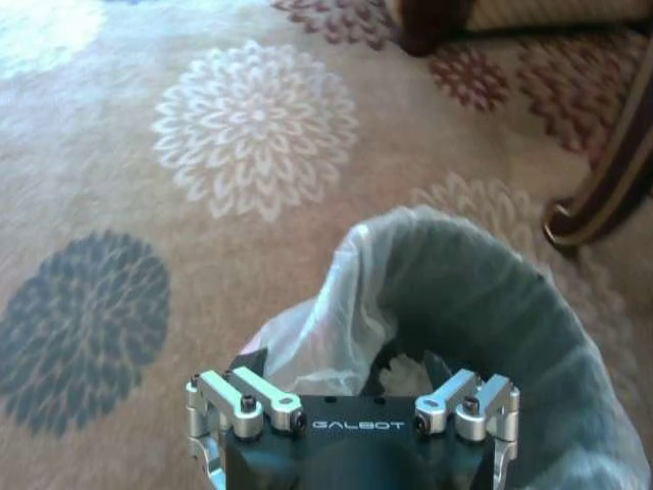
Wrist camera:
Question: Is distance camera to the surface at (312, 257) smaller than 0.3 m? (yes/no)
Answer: No

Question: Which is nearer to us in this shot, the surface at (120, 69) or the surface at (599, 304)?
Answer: The surface at (599, 304)

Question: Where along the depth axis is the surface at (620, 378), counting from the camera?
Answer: 0.516 m

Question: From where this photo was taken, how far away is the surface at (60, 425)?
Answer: 0.465 m

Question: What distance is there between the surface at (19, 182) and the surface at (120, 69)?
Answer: 0.311 m

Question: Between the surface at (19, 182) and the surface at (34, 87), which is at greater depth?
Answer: The surface at (34, 87)

